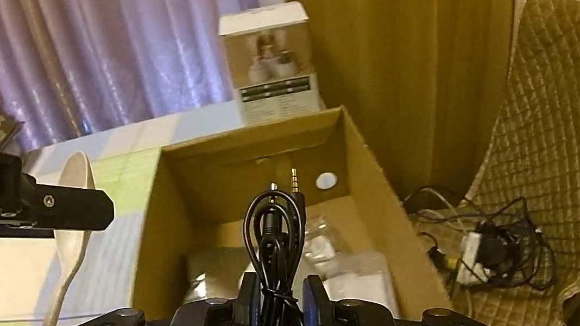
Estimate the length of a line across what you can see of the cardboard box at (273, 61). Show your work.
Physical size ≈ 12.5 cm
Edges: (229, 71), (311, 54)
Size in the image = √((311 - 229)² + (71 - 54)²) = 84 px
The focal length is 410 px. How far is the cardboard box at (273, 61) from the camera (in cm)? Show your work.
Distance = focal length · physical size / size in the image = 410 · 12.5 / 84 = 61.0 cm
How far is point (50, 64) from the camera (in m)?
1.376
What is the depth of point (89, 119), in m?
1.582
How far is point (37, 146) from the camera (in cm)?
156.9
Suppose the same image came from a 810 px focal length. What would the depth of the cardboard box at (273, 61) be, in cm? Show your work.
Distance = focal length · physical size / size in the image = 810 · 12.5 / 84 = 120.5 cm
